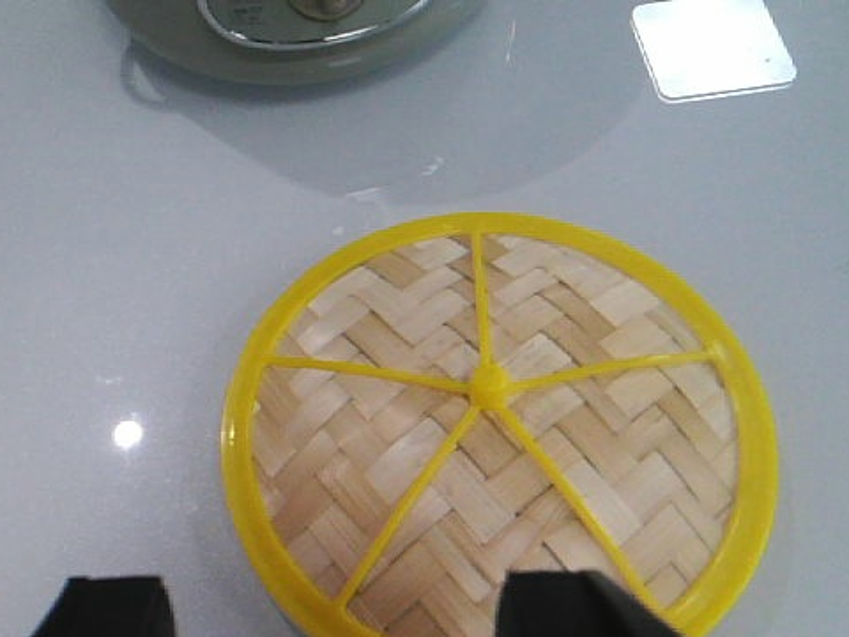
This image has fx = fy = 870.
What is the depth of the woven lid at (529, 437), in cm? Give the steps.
Real size ~ 21.5 cm
Edge pixels: (243, 536), (746, 363)
Apparent size = sqrt((746 - 243)**2 + (536 - 363)**2) = 532 px
Depth = focal length * real size / apparent size = 870 * 21.5 / 532 = 35.2 cm
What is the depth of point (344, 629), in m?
0.320
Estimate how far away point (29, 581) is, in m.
0.363
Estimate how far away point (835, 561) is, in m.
0.334
